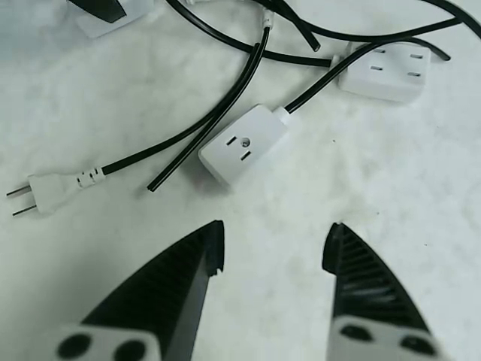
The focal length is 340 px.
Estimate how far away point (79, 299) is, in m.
0.19
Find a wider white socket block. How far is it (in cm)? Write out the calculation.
Location: (387, 71)
Opposite edges: (352, 63), (425, 76)
Size in pixels = √((425 - 352)² + (76 - 63)²) = 74 px
True size ≈ 4.2 cm
Distance = focal length × true size / size in pixels = 340 × 4.2 / 74 = 19.3 cm
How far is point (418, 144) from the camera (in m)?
0.21
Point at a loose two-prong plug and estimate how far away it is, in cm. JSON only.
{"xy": [45, 194], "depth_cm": 19.5}
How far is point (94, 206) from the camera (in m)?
0.20
